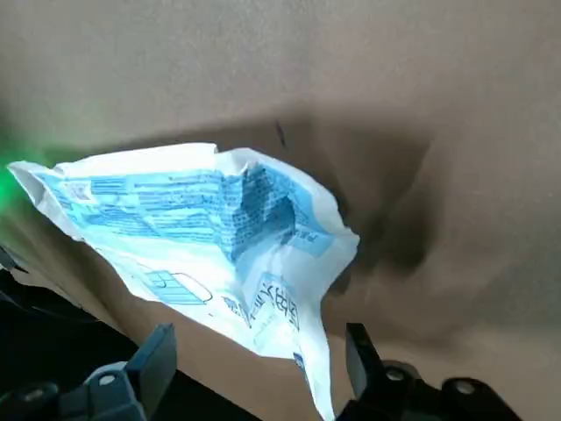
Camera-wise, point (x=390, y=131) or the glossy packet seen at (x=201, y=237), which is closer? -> Point (x=390, y=131).
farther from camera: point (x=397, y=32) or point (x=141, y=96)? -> Point (x=141, y=96).
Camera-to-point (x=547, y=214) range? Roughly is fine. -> 9cm.
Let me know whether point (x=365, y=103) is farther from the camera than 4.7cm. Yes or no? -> Yes.
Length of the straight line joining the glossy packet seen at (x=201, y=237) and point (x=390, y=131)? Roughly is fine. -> 9cm.
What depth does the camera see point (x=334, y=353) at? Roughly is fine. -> 21cm.
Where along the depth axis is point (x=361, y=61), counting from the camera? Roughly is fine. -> 8cm.
